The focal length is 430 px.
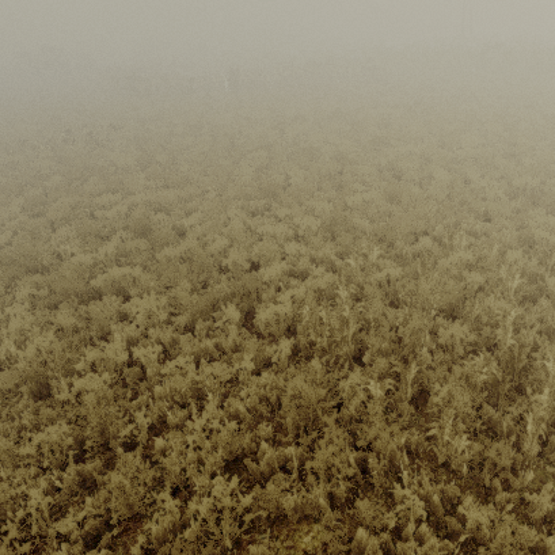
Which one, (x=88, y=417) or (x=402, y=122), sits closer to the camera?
(x=88, y=417)

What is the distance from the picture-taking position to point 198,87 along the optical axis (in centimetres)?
3302

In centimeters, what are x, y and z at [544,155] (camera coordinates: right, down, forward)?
(805, -369, 1179)

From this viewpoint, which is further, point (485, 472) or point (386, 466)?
point (386, 466)

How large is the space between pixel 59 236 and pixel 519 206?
11.9 metres

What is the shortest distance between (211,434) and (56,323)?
3.90 metres

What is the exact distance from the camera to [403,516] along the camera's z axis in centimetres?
470

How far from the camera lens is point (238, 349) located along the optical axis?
728cm

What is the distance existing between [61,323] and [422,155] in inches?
445

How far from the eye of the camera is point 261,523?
4753 millimetres

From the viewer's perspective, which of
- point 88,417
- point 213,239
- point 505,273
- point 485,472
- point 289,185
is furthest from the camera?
point 289,185

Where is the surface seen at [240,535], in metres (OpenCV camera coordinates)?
(-0.33, 2.65, 4.90)

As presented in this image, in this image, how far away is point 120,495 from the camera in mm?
5189

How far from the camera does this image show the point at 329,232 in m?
10.1

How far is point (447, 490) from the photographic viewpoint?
459 centimetres

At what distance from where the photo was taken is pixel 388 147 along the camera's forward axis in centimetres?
1547

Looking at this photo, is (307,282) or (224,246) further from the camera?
(224,246)

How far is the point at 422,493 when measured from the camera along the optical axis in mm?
4591

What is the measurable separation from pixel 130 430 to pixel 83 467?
24.5 inches

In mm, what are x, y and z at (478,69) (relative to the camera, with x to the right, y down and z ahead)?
(14338, -14892, 28085)

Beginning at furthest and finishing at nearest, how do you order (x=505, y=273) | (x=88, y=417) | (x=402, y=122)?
(x=402, y=122) > (x=505, y=273) > (x=88, y=417)

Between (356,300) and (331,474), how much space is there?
3586 mm
